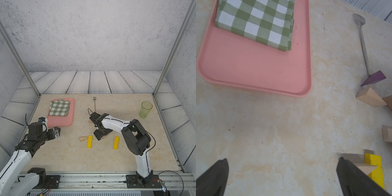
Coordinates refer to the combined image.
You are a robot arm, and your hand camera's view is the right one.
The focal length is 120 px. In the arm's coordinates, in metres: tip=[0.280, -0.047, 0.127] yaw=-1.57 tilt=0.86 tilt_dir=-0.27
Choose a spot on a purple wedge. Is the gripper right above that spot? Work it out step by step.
Purple wedge: pixel (374, 78)
Spot straight below the gripper: (256, 149)
Gap right in the picture ~ 0.292 m
Gap up in the picture ~ 0.156 m
Picture right, in the arm's axes = (cos(yaw), sin(yaw)) = (cos(-1.57), sin(-1.57)) = (0.001, -1.000)
Picture up, in the arm's axes = (-sin(yaw), cos(yaw)) = (1.000, 0.001)
Move = gap right * picture right + gap up * picture up = 0.292 * (0.001, -1.000) + 0.156 * (1.000, 0.001) = (0.156, -0.292) m
Goal = tip + move = (0.280, -0.047) + (0.156, -0.292) = (0.436, -0.339) m
Distance to move = sqrt(0.156**2 + (-0.292)**2) = 0.331 m
Lined up (within 0.02 m)? 0.331 >= 0.02, so no
